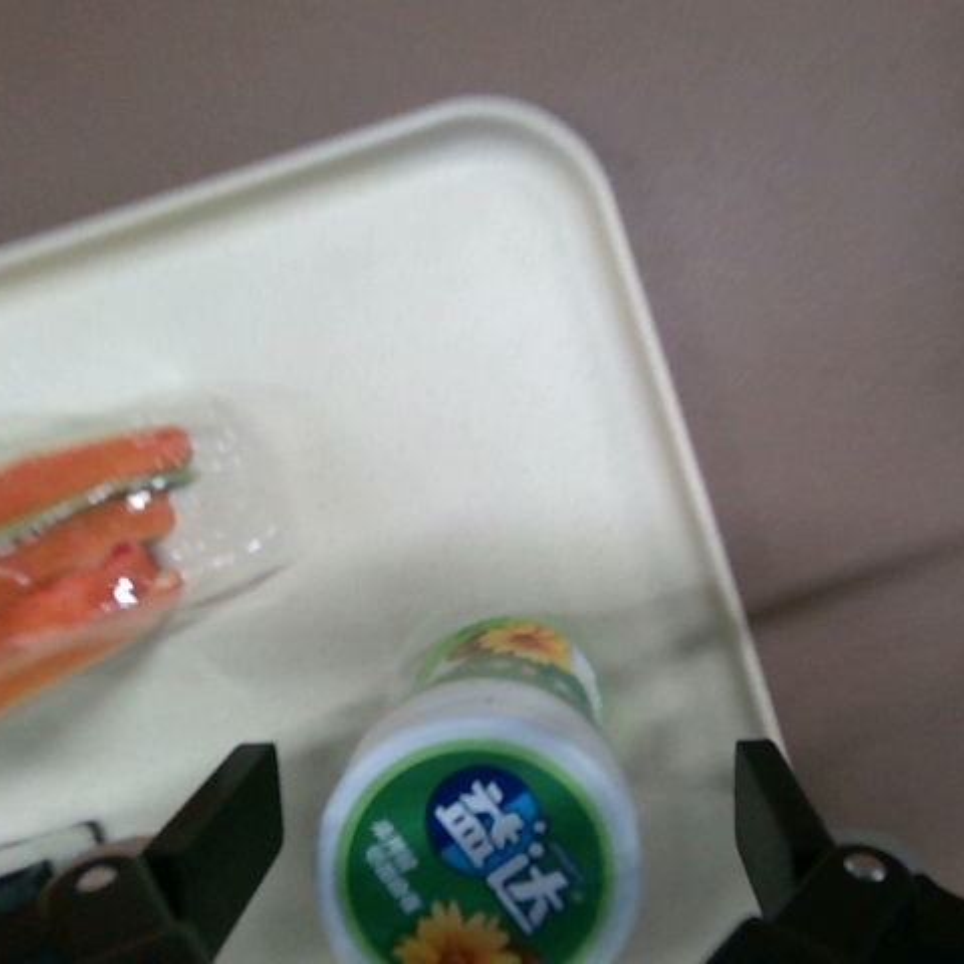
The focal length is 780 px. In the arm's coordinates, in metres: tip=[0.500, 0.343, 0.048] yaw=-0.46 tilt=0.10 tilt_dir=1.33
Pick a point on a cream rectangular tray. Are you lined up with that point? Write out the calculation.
Cream rectangular tray: pixel (408, 296)
Spot straight below the gripper: (514, 749)
Error right in the image: about -0.030 m
Error up in the image: about 0.102 m
Image right, in the arm's axes = (cos(yaw), sin(yaw)) = (cos(-0.46), sin(-0.46)) = (0.896, -0.444)
Image up, in the arm's axes = (-sin(yaw), cos(yaw)) = (0.444, 0.896)
Move = error right * image right + error up * image up = -0.030 * (0.896, -0.444) + 0.102 * (0.444, 0.896) = (0.018, 0.105) m
Goal = tip + move = (0.500, 0.343) + (0.018, 0.105) = (0.518, 0.448) m
Length of the move = sqrt(0.018^2 + 0.105^2) = 0.107 m
Lined up (within 0.02 m)? 0.107 >= 0.02, so no
